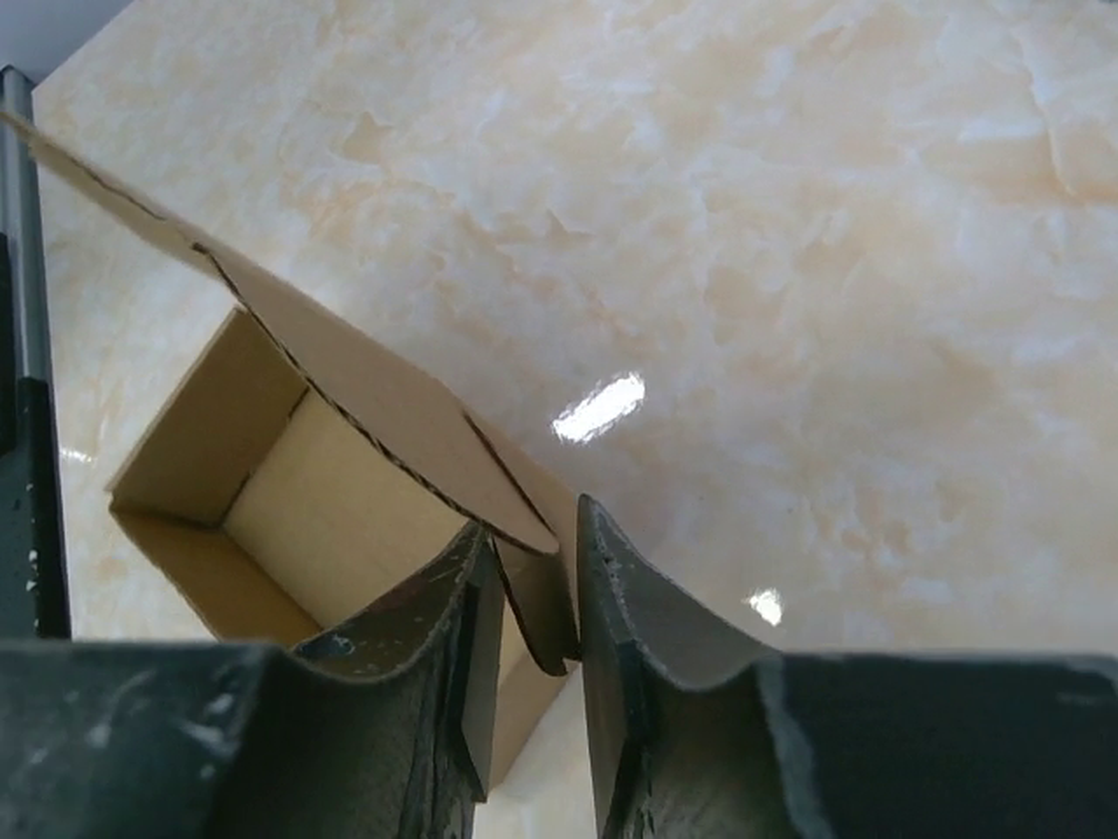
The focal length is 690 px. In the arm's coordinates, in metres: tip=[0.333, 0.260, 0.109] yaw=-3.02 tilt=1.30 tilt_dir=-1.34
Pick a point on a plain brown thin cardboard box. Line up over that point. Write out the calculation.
Plain brown thin cardboard box: at (231, 462)
Where the gripper would land: (646, 587)
Gap right in the image ~ -0.181 m
Gap up in the image ~ 0.063 m
Image right, in the arm's axes = (cos(yaw), sin(yaw)) = (cos(-3.02), sin(-3.02)) = (-0.993, -0.121)
Image up, in the arm's axes = (-sin(yaw), cos(yaw)) = (0.121, -0.993)
Move = gap right * image right + gap up * image up = -0.181 * (-0.993, -0.121) + 0.063 * (0.121, -0.993) = (0.187, -0.041) m
Goal = tip + move = (0.333, 0.260) + (0.187, -0.041) = (0.520, 0.219) m
Distance to move = sqrt(0.187**2 + (-0.041)**2) = 0.191 m
Lined up to begin with (within 0.02 m)? 0.191 >= 0.02, so no
